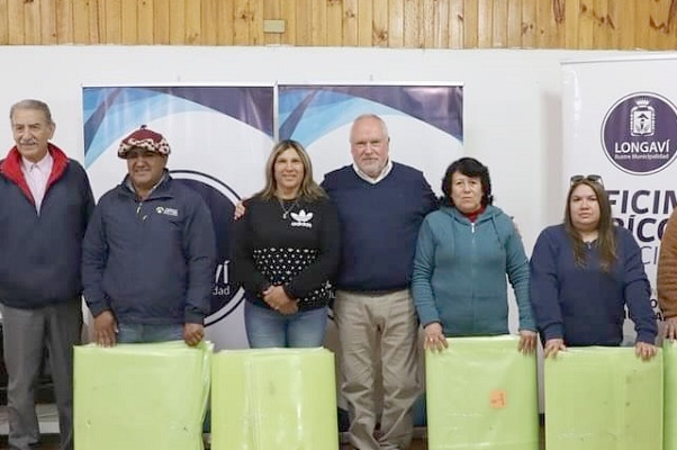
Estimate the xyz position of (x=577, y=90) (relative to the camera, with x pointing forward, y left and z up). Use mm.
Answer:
(4118, -1111, 625)

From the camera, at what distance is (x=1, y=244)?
3628 mm

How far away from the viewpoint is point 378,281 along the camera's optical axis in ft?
11.9

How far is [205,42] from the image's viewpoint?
4.38m

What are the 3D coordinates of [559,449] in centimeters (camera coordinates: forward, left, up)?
(334, -84, -85)

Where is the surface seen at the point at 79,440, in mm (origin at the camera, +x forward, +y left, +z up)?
(3452, 987, -821)

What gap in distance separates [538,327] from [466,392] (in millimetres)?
378

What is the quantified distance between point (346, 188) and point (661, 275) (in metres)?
1.33

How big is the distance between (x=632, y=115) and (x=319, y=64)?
59.3 inches

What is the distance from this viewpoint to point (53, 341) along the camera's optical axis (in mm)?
3669

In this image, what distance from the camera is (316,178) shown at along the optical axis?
14.1 feet

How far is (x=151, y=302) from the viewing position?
3505mm

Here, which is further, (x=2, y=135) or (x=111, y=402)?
(x=2, y=135)

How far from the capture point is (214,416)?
3.36 meters

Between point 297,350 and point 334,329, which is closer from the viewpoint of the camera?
point 297,350

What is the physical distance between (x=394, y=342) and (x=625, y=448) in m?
1.00

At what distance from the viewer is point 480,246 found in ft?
11.5

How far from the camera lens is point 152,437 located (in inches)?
134

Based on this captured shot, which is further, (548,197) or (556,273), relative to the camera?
(548,197)

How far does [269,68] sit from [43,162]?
1216 millimetres

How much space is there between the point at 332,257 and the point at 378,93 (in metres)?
1.02
